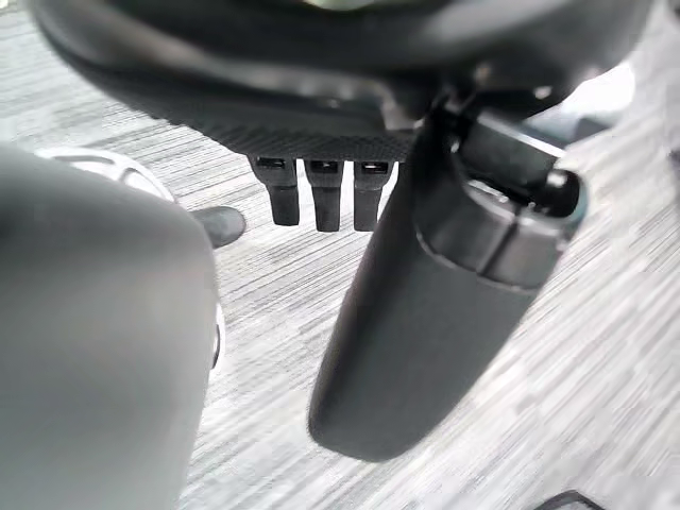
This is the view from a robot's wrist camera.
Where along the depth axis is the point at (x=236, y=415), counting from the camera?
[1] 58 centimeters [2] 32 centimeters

[1]

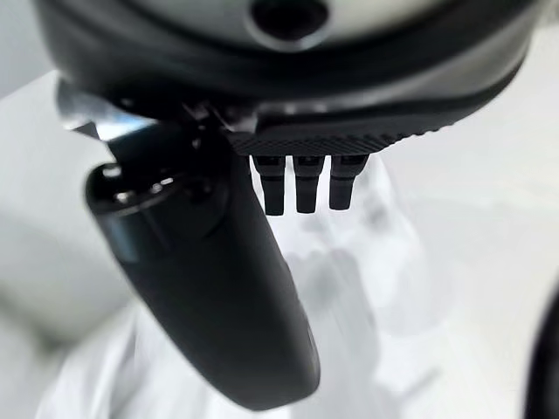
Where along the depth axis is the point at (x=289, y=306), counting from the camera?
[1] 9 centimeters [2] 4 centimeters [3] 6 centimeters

[1]

